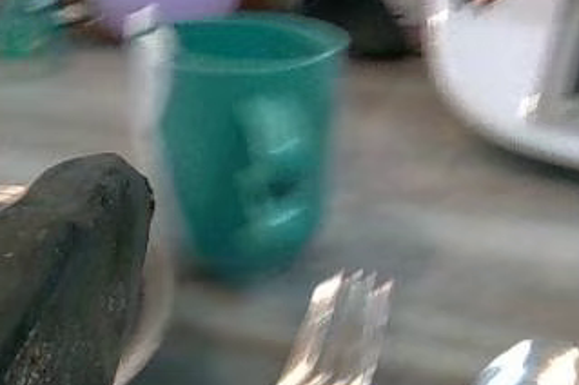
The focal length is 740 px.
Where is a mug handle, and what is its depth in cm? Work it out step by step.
Position in the image: (273, 124)
Opposite edges: (272, 98), (275, 245)
Apparent span = √((275 - 272)² + (245 - 98)²) = 147 px
True span ≈ 5.0 cm
Depth = focal length × true span / apparent span = 740 × 5.0 / 147 = 25.2 cm
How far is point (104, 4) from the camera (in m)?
0.558
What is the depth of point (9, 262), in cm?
6.8
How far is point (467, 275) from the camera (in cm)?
29.8
